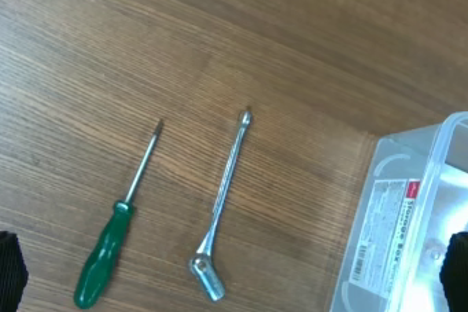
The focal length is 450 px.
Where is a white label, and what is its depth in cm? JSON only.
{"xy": [393, 195], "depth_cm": 32.2}
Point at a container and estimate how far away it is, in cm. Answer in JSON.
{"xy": [463, 176], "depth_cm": 40.3}
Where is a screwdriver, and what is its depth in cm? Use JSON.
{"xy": [96, 271], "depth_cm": 30.5}
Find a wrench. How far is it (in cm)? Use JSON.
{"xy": [201, 265], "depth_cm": 32.9}
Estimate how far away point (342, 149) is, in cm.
37.9
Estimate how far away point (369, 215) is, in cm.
34.6
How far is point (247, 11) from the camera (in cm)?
37.6
